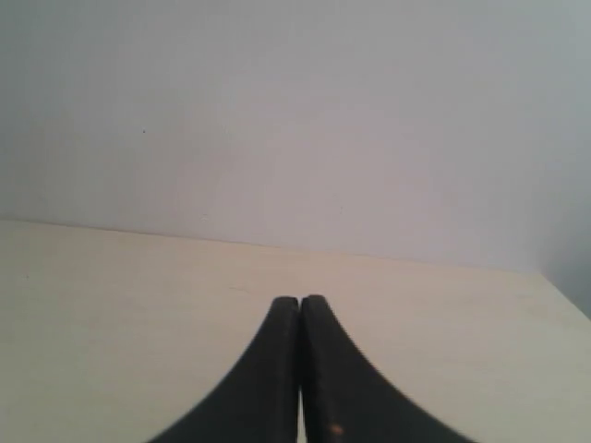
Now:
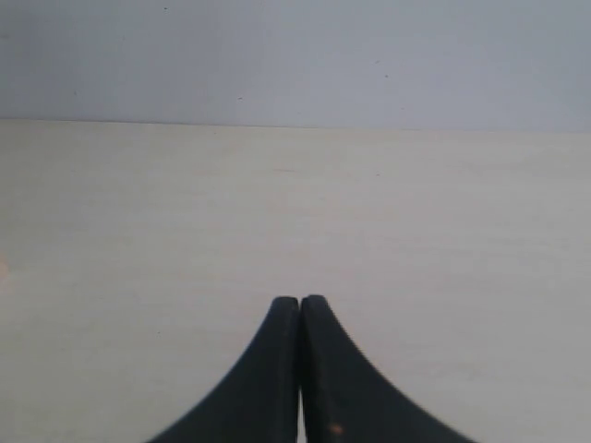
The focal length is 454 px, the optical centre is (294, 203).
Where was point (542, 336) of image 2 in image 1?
out of view
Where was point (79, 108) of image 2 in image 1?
[42, 212]
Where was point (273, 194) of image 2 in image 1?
[227, 318]
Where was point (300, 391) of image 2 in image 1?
on the gripper
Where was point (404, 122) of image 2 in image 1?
[356, 250]
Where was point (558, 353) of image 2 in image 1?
out of view
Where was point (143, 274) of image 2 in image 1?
[81, 404]
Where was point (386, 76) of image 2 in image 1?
[342, 208]
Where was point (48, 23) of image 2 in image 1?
[26, 132]
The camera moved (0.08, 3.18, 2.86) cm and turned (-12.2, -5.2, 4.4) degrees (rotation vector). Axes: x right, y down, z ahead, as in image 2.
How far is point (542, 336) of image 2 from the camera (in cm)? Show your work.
Match in image 1: out of view, so can't triangulate
Depth ~ 35.0 cm
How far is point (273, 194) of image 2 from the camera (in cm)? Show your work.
Match in image 1: (227, 318)
Lens distortion: small
Corrected for the turn = (227, 318) rotated by (12.2, 5.2, -4.4) degrees = (275, 221)
Disparity in y = 221 - 194 = 27 px
Pixels from centre = 221 - 203 = 18 px
Depth = (focal length * move down - pixels from centre * move ahead) / disparity = (454 * 3.18 - 18 * 2.86) / 27 = (1443.72 - 51.48) / 27 = 1392.24 / 27 = 51.6 cm
